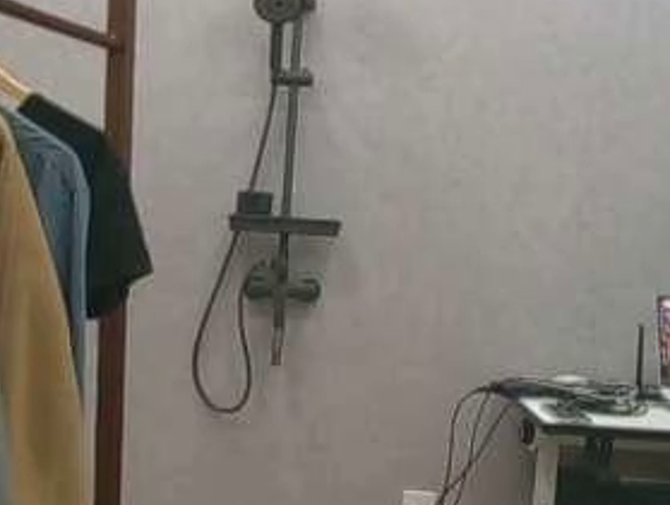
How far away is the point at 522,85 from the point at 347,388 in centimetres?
88.8

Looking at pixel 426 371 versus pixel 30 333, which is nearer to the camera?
pixel 30 333

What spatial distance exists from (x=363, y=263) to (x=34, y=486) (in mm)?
1534

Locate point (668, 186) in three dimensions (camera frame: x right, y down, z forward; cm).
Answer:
(84.3, -16.2, 247.4)

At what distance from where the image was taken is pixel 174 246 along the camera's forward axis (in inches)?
96.57

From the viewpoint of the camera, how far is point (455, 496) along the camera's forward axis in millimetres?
2444

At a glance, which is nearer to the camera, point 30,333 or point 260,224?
point 30,333

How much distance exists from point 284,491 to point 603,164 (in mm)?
1176

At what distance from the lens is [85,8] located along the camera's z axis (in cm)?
242.3

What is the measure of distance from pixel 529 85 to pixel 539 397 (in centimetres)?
79.7

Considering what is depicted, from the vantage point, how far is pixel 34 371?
100.6cm

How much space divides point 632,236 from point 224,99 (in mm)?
1097

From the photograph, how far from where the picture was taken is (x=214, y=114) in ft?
8.03

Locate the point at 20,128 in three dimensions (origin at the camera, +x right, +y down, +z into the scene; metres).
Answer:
(-0.389, -0.152, 1.166)

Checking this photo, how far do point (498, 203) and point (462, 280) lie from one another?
215mm

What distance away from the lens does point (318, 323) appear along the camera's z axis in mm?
2464

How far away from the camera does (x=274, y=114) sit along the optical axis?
2.44 metres

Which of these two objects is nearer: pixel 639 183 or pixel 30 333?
pixel 30 333

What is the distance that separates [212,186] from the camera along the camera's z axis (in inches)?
96.50

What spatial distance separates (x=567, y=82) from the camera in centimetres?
246.2

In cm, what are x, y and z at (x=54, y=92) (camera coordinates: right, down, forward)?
(-71.3, -40.4, 240.6)
